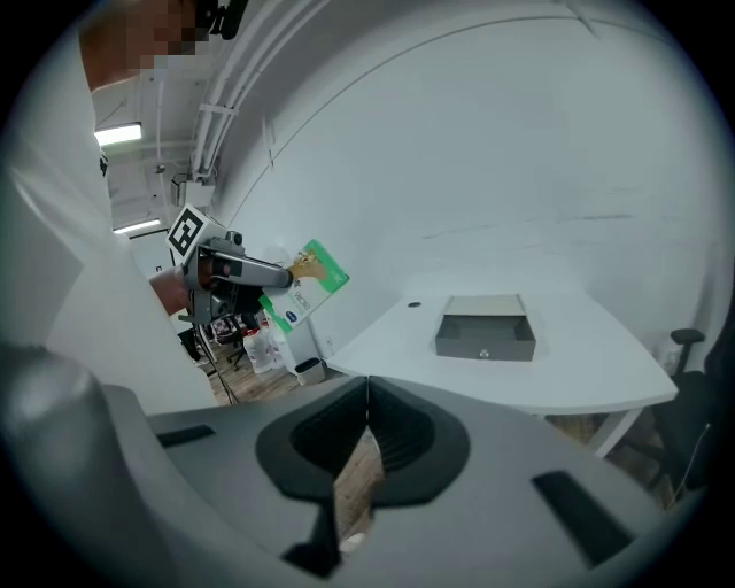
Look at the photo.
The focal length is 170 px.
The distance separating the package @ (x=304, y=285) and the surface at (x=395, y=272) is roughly 698 millimeters.
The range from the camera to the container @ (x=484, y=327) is 425 millimeters.
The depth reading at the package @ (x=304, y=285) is 219 millimeters.
